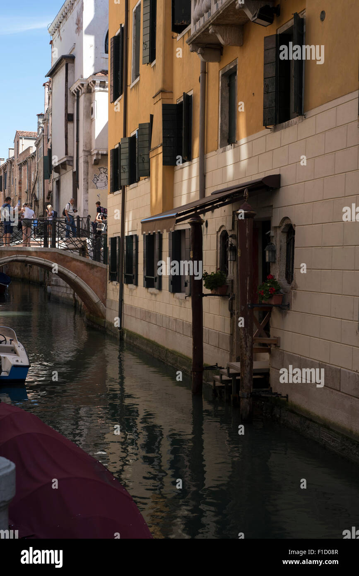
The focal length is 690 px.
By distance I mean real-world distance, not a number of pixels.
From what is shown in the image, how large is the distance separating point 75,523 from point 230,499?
280 cm

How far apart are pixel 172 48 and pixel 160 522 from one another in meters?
11.3

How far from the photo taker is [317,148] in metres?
8.49

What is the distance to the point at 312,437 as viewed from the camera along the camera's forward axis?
8438mm

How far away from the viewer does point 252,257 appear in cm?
912

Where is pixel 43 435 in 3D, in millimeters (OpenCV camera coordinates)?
(-1056, 1145, 5367)

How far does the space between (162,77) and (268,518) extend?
10.9 meters

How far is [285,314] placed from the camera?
370 inches

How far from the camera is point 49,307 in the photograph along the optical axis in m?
30.4

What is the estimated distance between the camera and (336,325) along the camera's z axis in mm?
7977

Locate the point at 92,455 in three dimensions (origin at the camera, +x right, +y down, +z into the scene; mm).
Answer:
(-1045, 2004, 8258)

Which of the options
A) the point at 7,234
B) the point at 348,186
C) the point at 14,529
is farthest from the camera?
the point at 7,234

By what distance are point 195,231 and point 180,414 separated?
9.71 ft

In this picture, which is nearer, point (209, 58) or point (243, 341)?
point (243, 341)

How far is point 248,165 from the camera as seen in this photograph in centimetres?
1082

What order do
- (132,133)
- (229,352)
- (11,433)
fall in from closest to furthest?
(11,433), (229,352), (132,133)

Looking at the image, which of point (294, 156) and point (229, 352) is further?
point (229, 352)

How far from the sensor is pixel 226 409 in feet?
34.8

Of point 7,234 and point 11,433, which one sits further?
point 7,234

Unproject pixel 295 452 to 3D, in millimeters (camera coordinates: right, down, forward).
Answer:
(1366, 1934, 8133)

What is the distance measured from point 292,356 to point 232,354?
2.33m

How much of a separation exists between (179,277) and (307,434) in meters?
6.72

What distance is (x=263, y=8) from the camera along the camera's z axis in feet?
31.3
